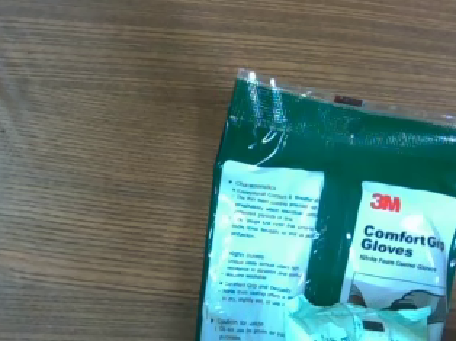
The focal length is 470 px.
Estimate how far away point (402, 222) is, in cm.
23.7
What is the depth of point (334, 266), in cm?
23.7
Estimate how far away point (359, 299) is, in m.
0.241
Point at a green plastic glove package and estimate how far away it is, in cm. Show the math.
Position in the image: (344, 173)
Opposite edges: (206, 255), (448, 304)
Size in pixels = √((448 - 206)² + (304 - 255)²) = 247 px
Real size ≈ 12.8 cm
Depth = focal length × real size / size in pixels = 470 × 12.8 / 247 = 24.4 cm
